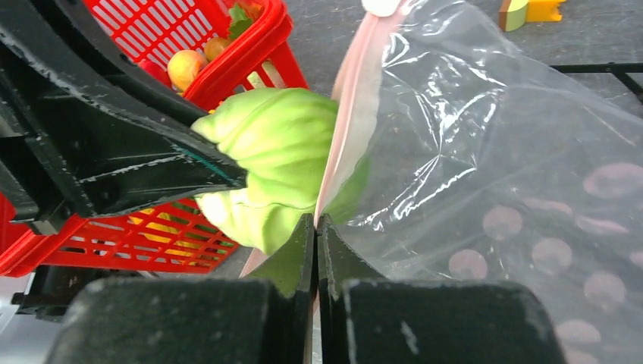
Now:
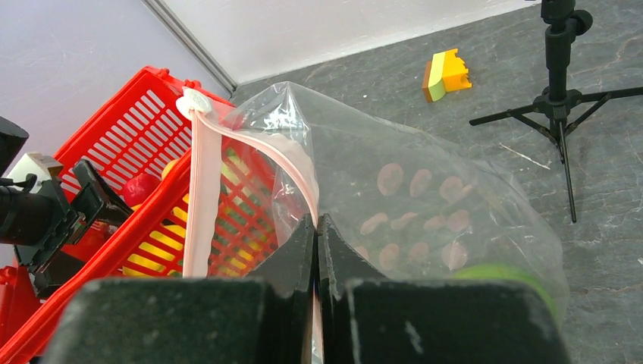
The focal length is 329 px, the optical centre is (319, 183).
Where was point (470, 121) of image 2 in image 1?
[550, 68]
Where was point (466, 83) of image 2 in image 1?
[555, 14]
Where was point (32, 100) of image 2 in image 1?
out of view
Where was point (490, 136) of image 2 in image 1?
[570, 91]
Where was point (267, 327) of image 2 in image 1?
on the gripper
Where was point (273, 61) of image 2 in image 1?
out of view
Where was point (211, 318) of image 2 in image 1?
on the gripper
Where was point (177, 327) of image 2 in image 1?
on the gripper
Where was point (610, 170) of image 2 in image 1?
out of view
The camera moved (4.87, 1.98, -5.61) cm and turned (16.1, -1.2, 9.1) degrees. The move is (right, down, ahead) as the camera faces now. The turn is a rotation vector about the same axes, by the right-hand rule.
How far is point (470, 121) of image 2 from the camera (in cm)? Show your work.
Same point in image 1: (550, 68)
Lens distortion: small
Without the rotation = (550, 68) rotated by (-16.1, 1.2, -9.1) degrees = (531, 131)
Disparity in x = 531 − 470 = 61 px
Pixels from centre = 531 − 319 = 212 px
Depth = (focal length × move right − pixels from centre × move ahead) ÷ disparity = (329 × 4.87 − 212 × (-5.61)) ÷ 61 = (1602.23 − (-1189.32)) ÷ 61 = 2791.55 ÷ 61 = 45.8 cm
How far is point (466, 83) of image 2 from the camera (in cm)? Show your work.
Same point in image 1: (555, 14)
Lens distortion: small
Without the rotation = (555, 14) rotated by (-16.1, 1.2, -9.1) degrees = (519, 86)
Disparity in x = 519 − 466 = 53 px
Pixels from centre = 519 − 319 = 200 px
Depth = (focal length × move right − pixels from centre × move ahead) ÷ disparity = (329 × 4.87 − 200 × (-5.61)) ÷ 53 = (1602.23 − (-1122)) ÷ 53 = 2724.23 ÷ 53 = 51.4 cm
